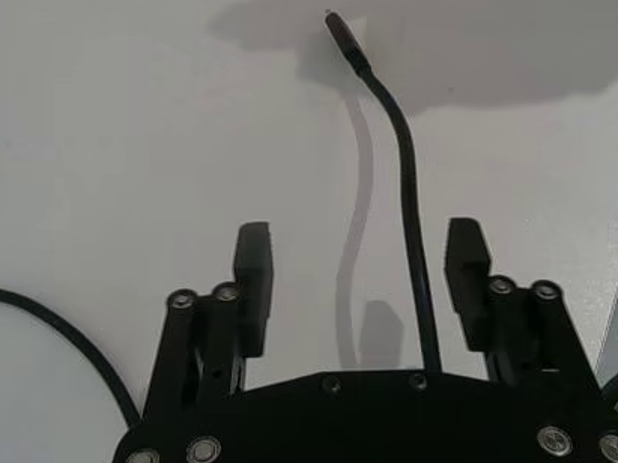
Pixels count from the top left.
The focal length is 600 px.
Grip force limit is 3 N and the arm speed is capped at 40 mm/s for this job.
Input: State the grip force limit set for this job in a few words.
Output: 3 N
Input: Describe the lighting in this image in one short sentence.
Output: The lighting is rather dim, with soft grey shadows falling on the pale surface.
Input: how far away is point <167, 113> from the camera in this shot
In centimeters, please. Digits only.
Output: 26.5
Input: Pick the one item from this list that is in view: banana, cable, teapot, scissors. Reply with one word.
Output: Cable
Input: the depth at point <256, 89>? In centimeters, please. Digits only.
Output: 25.9
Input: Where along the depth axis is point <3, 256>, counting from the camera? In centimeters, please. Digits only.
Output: 25.5
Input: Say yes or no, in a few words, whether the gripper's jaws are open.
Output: Yes, they are open.
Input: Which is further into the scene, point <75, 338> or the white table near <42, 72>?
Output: white table near <42, 72>
